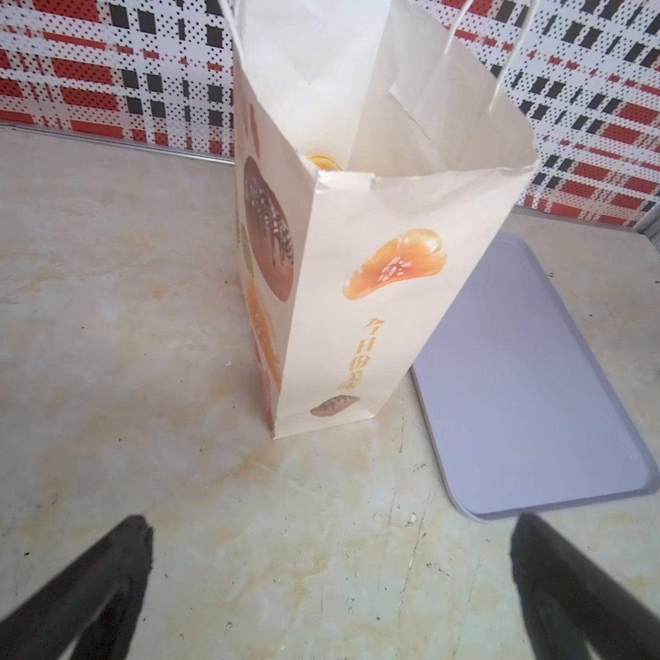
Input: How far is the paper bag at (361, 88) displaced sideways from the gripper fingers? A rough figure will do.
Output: Approximately 3 cm right.
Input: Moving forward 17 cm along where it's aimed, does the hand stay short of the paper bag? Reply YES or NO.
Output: YES
